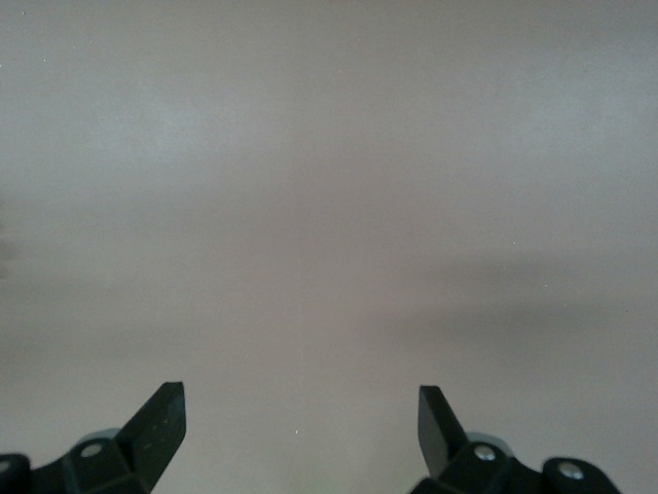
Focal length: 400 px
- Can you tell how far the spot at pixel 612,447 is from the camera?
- It's about 61 cm away.
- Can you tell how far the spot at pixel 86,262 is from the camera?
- It's about 56 cm away.
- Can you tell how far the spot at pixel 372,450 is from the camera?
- It's about 61 cm away.
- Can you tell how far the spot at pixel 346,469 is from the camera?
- It's about 62 cm away.
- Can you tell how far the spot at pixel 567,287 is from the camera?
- It's about 57 cm away.
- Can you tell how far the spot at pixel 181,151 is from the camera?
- It's about 54 cm away.
